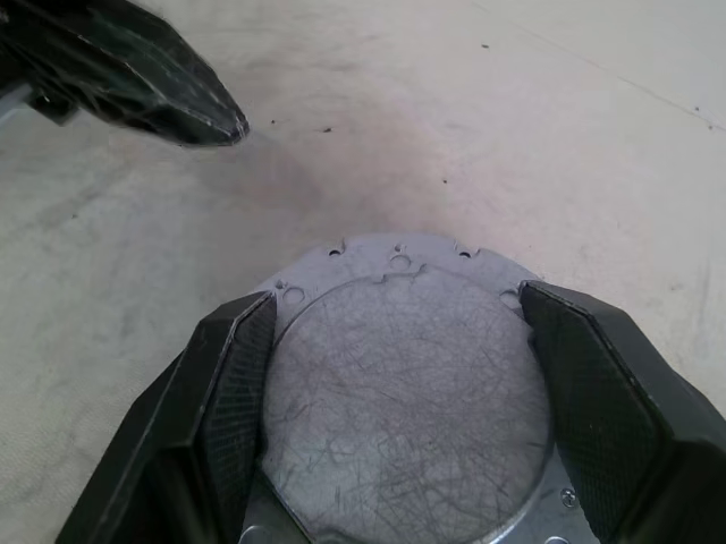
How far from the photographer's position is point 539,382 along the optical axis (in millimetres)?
85

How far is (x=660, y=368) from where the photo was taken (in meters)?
0.062

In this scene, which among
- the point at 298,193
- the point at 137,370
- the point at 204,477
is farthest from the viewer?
the point at 298,193

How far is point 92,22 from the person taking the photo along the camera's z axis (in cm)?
10.5

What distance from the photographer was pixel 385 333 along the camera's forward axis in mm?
91

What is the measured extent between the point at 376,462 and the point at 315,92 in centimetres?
13.9

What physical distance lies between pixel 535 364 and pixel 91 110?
0.129 metres

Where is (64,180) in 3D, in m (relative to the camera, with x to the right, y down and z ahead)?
(-0.088, -0.027, 0.133)

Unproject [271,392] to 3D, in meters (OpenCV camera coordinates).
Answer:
(-0.016, 0.023, 0.085)

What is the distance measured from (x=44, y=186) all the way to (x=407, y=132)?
0.379 ft

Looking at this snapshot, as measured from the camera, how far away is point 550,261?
106 mm

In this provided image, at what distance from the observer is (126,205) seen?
128mm

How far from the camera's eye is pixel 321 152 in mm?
146

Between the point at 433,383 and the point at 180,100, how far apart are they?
88mm

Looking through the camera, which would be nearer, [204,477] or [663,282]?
[204,477]

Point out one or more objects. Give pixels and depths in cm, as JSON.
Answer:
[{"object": "lid", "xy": [408, 387], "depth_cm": 8.4}]

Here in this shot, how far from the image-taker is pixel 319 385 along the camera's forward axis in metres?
0.085

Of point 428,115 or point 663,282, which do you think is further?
point 428,115
